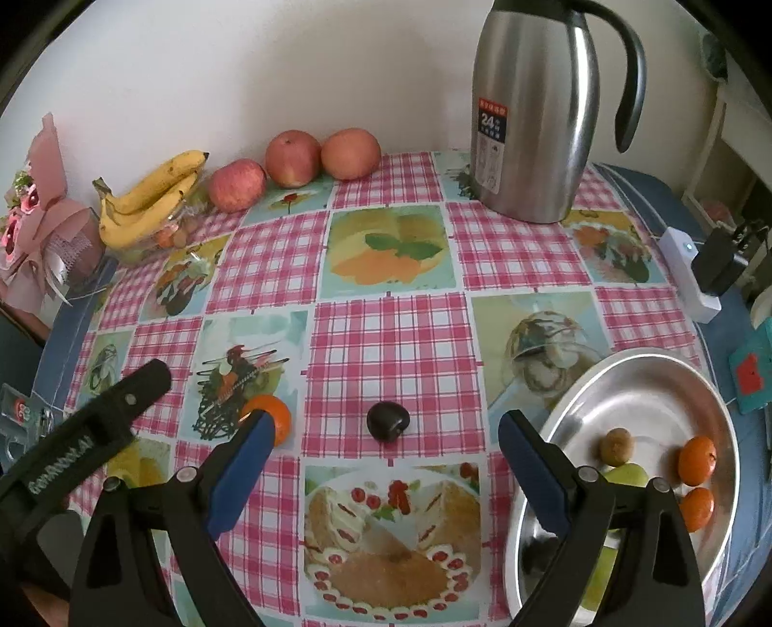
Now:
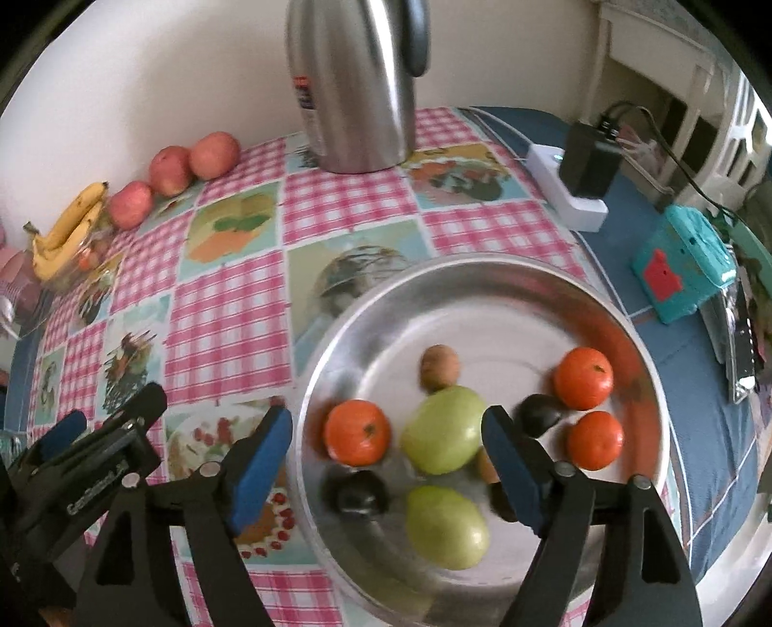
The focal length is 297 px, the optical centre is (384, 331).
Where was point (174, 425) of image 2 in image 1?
[322, 478]
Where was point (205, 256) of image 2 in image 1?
[359, 276]
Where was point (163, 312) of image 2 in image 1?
[298, 332]
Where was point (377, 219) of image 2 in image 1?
[558, 284]
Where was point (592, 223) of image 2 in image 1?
[708, 316]
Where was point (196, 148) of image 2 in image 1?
[333, 141]
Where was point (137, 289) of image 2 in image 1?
[252, 292]
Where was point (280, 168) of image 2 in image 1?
[435, 189]
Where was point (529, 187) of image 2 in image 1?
[664, 271]
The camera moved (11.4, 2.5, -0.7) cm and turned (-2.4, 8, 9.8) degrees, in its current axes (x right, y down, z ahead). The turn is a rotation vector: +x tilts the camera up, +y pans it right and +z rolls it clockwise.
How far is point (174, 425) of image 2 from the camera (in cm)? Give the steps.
In image 1: (322, 478)
Lens distortion: too large to triangulate
Depth by eye: about 18.1 cm
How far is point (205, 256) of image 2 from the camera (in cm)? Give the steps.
In image 1: (359, 276)
Lens distortion: too large to triangulate
Depth by eye: about 25.2 cm
